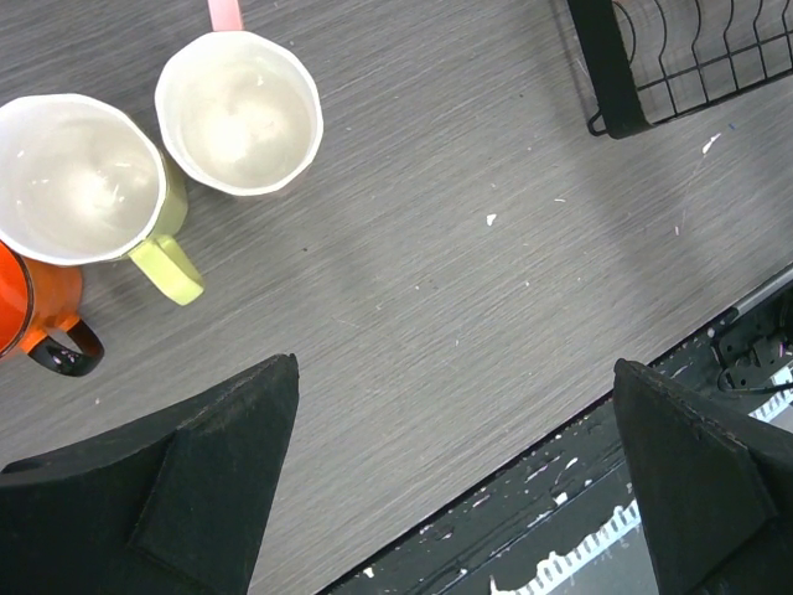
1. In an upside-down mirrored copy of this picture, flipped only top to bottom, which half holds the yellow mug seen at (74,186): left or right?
left
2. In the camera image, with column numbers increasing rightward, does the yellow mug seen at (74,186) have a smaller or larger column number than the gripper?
smaller
